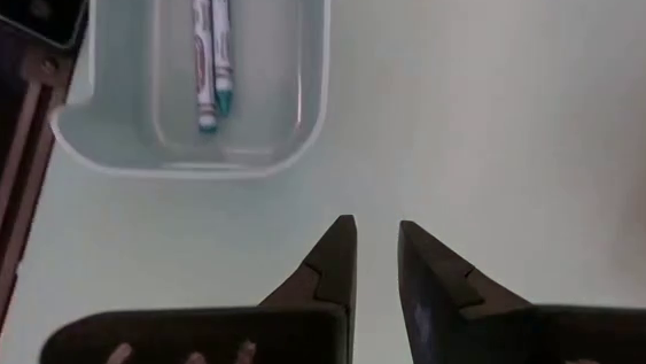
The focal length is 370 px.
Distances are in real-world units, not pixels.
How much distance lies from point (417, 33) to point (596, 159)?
0.408ft

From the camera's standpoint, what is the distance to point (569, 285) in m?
0.203

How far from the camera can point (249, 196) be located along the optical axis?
8.14 inches

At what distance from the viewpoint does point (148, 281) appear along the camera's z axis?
21.0 centimetres

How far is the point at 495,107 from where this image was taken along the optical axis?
0.662 ft

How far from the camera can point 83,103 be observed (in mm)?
159

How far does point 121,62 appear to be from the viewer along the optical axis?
0.594 ft

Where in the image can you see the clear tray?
(123, 150)

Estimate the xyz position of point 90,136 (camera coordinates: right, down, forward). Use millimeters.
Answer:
(-94, -19, 154)

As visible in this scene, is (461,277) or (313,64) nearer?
(461,277)

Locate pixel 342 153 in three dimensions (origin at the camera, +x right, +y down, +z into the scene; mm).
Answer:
(11, -16, 205)

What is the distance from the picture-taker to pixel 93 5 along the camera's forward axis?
0.165 metres

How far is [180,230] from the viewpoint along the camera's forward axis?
209 millimetres

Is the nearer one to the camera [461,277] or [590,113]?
[461,277]

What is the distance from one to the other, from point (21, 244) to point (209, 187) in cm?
10.6

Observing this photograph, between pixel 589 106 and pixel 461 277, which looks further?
pixel 589 106

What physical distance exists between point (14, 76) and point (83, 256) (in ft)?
0.337

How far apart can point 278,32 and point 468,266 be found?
169 mm
